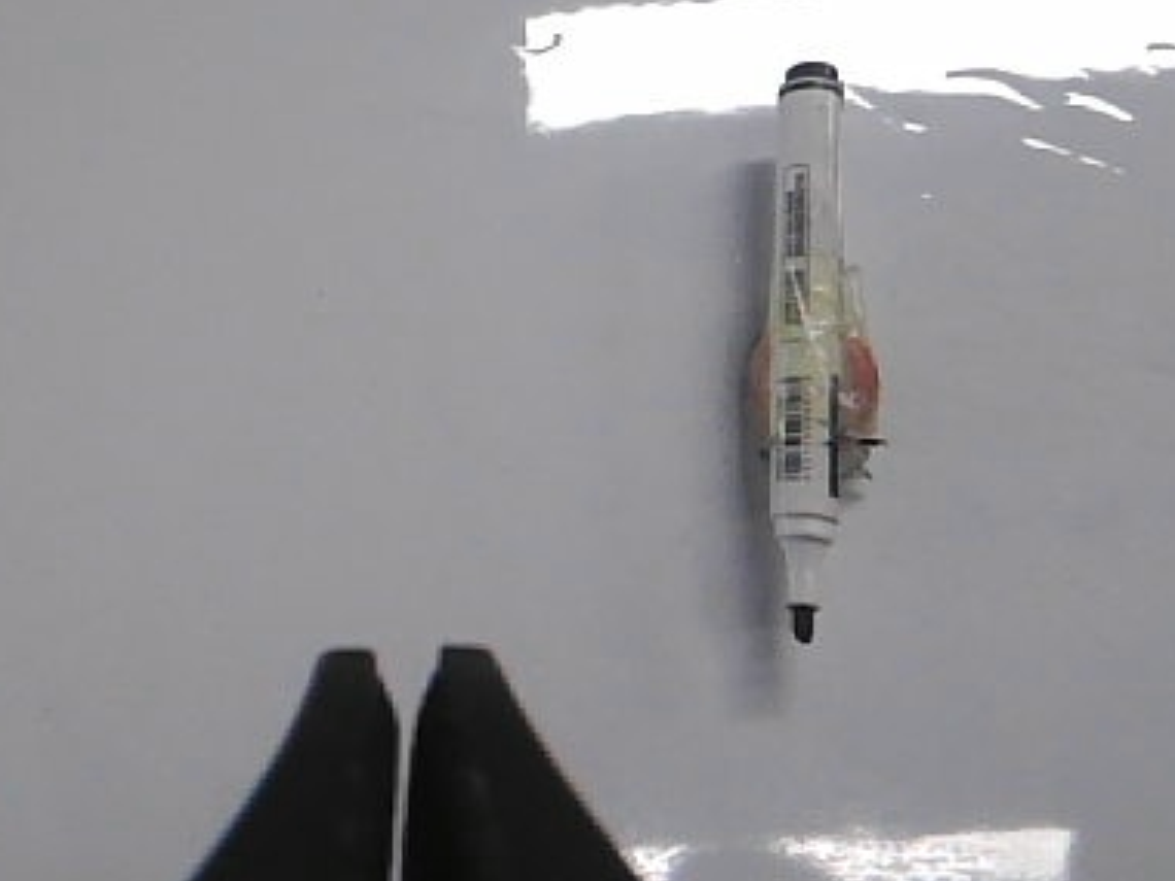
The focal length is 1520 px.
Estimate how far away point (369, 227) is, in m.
0.377
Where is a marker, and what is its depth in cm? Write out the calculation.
Position in the image: (811, 307)
Opposite edges: (813, 63), (813, 638)
Span in pixels = 638 - 63 = 575 px
True span: about 13.5 cm
Depth = focal length * true span / span in pixels = 1520 * 13.5 / 575 = 35.7 cm
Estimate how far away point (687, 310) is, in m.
0.369
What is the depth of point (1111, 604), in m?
0.342
